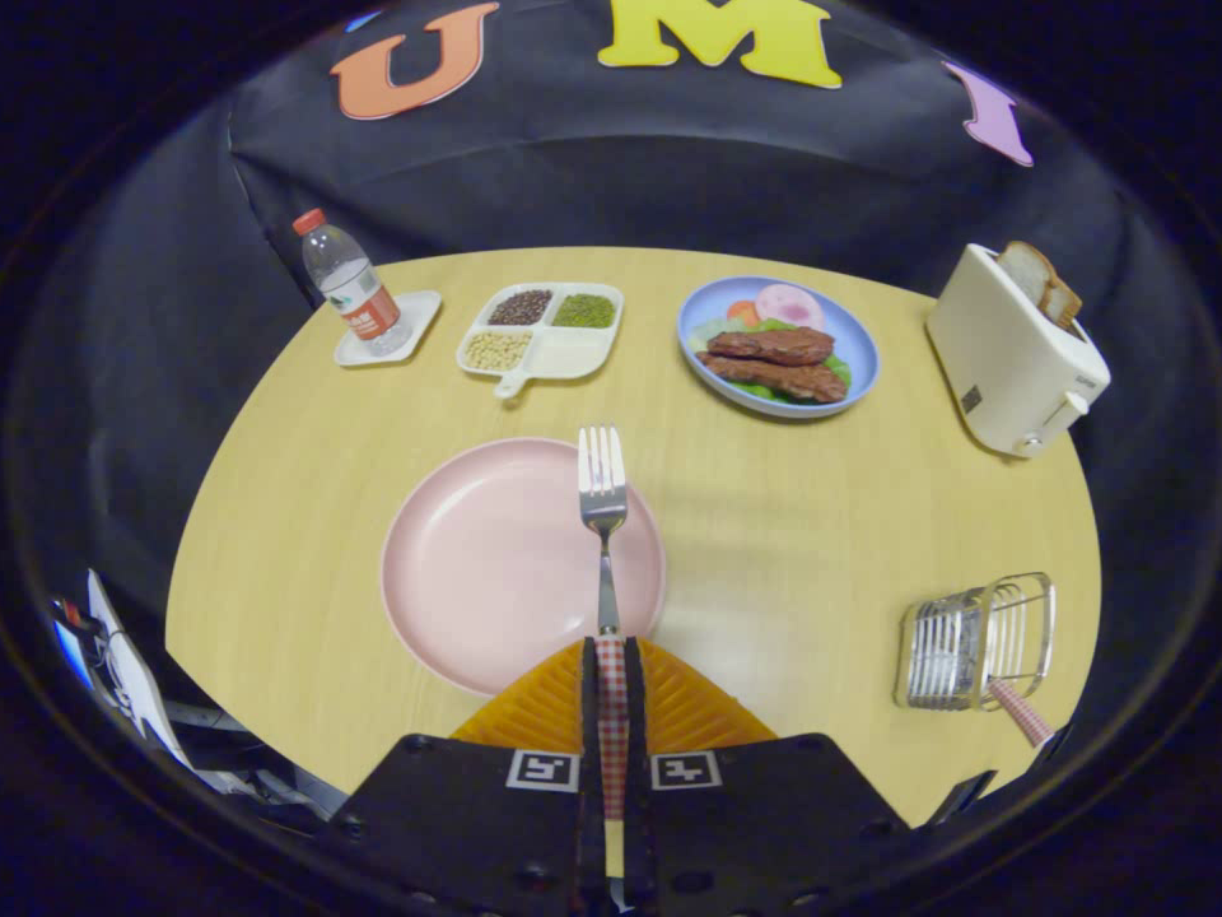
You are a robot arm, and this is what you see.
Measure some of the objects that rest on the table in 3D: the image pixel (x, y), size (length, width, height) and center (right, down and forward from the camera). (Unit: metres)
- white divided tray: [553, 353], [0.159, 0.148, 0.020], [-0.067, -0.128, 0.392] m

